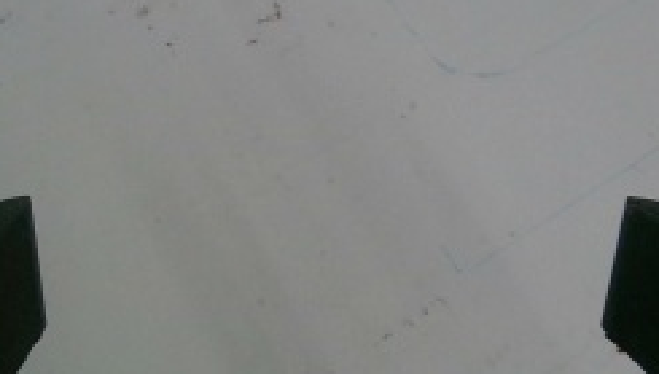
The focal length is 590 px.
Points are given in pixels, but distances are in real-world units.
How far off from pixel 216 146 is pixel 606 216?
7.50 inches

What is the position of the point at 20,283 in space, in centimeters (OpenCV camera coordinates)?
(-4.5, 1.4, 8.1)

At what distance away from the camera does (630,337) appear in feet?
0.318

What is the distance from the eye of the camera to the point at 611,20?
13.04 inches

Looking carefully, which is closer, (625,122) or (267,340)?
(267,340)

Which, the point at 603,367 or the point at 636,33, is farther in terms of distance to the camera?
the point at 636,33

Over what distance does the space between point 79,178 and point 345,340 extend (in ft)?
0.459

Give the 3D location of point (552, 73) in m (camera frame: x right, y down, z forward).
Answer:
(0.114, -0.058, 0.315)

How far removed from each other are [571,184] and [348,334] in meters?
0.134

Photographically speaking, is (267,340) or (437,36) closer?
(267,340)

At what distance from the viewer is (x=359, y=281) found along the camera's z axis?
0.266 metres

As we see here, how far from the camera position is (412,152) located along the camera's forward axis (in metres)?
0.289

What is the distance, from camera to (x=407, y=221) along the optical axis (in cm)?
27.8

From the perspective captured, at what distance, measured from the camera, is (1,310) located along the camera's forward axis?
0.248 ft

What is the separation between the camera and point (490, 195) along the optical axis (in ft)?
0.950

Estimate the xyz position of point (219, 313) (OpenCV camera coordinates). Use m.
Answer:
(-0.048, 0.055, 0.251)

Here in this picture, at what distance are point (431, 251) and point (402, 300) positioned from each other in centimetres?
2.7

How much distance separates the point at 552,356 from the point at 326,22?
0.191m

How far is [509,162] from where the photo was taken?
11.66 inches

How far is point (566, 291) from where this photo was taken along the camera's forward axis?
282 millimetres

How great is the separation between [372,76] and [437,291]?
0.358 ft
